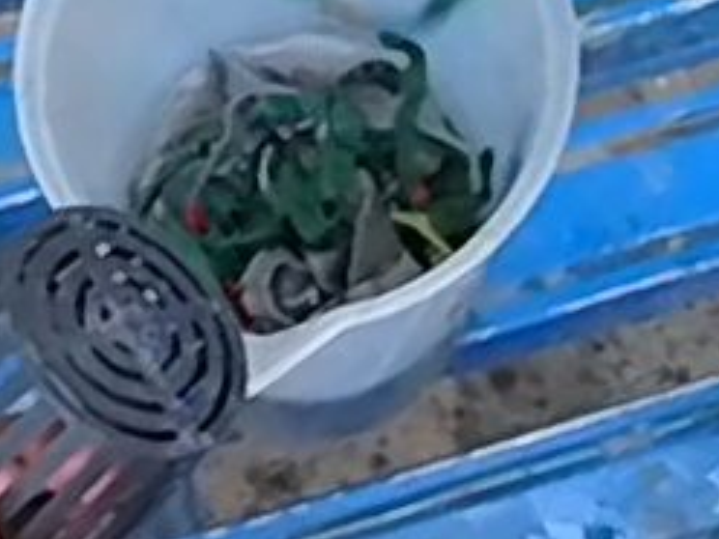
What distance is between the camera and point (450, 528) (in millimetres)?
620

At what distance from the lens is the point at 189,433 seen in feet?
1.050

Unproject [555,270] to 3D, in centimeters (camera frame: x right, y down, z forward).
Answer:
(7.5, 0.0, 64.5)

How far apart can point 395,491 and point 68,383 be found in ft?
1.048

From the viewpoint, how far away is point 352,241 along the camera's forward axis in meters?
0.531

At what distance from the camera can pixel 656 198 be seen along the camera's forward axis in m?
0.657

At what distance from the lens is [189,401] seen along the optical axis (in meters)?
0.326

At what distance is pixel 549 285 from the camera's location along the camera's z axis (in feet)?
2.115

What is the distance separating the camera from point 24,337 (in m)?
0.309

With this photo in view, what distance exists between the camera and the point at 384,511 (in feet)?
2.013

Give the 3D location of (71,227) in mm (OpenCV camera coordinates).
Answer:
(-58, -8, 332)

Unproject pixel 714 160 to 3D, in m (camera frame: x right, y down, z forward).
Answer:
(0.139, -0.043, 0.655)

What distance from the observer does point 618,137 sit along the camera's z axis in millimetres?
661
